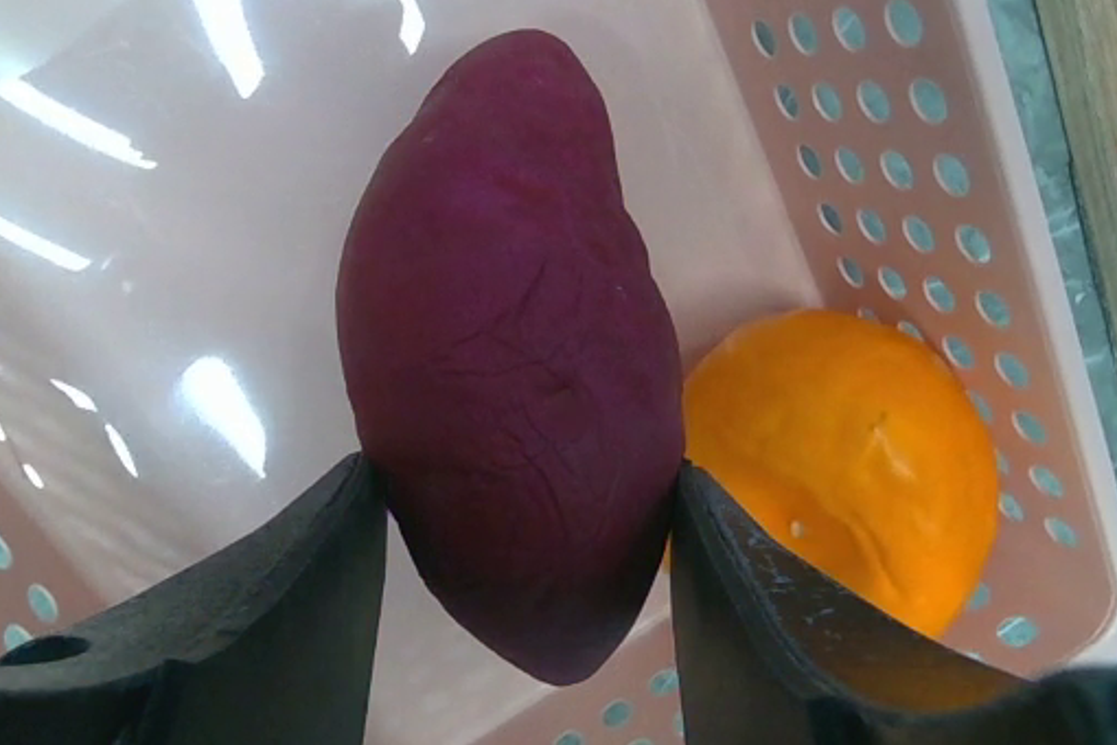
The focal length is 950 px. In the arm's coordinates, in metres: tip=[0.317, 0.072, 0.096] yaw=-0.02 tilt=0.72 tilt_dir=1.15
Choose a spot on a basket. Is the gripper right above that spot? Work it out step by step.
Basket: pixel (12, 165)
Where the gripper would land: (534, 480)
Offset right in the picture: about -0.085 m
Offset up in the picture: about 0.045 m
Picture right, in the arm's axes = (cos(yaw), sin(yaw)) = (cos(-0.02), sin(-0.02)) = (1.000, -0.020)
Picture up, in the arm's axes = (-sin(yaw), cos(yaw)) = (0.020, 1.000)
Move = offset right * picture right + offset up * picture up = -0.085 * (1.000, -0.020) + 0.045 * (0.020, 1.000) = (-0.084, 0.047) m
Goal = tip + move = (0.317, 0.072) + (-0.084, 0.047) = (0.233, 0.119) m
Distance to move = sqrt((-0.084)^2 + 0.047^2) = 0.096 m
Lined up (within 0.02 m)? 0.096 >= 0.02, so no
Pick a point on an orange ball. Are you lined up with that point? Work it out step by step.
Orange ball: pixel (837, 434)
Where the gripper would land: (534, 480)
Offset right in the picture: about 0.066 m
Offset up in the picture: about -0.004 m
Picture right, in the arm's axes = (cos(yaw), sin(yaw)) = (cos(-0.02), sin(-0.02)) = (1.000, -0.020)
Picture up, in the arm's axes = (-sin(yaw), cos(yaw)) = (0.020, 1.000)
Move = offset right * picture right + offset up * picture up = 0.066 * (1.000, -0.020) + (-0.004) * (0.020, 1.000) = (0.066, -0.005) m
Goal = tip + move = (0.317, 0.072) + (0.066, -0.005) = (0.383, 0.067) m
Distance to move = sqrt(0.066^2 + (-0.005)^2) = 0.066 m
Lined up (within 0.02 m)? 0.066 >= 0.02, so no
